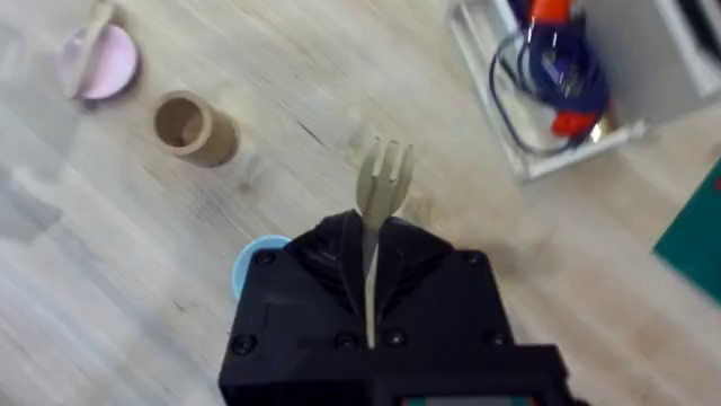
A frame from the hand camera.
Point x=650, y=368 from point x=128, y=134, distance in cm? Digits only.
55.6
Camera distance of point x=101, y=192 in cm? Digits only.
40.8
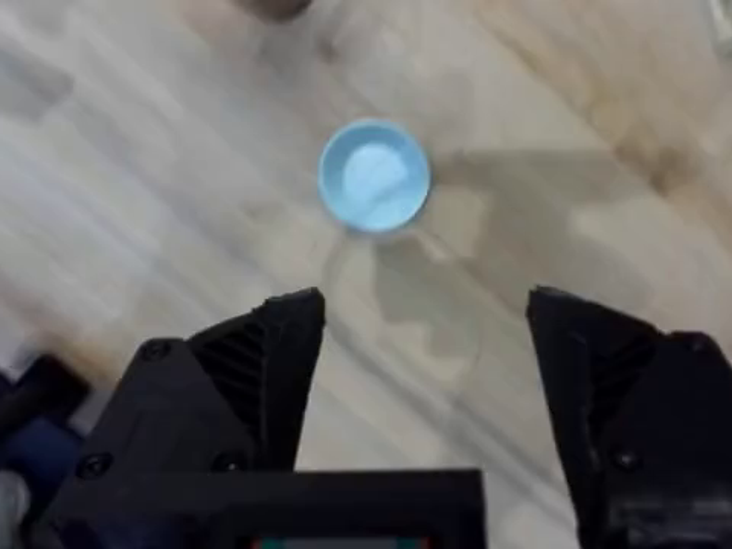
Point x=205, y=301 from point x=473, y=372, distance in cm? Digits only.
21.3
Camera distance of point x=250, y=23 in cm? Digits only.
38.9
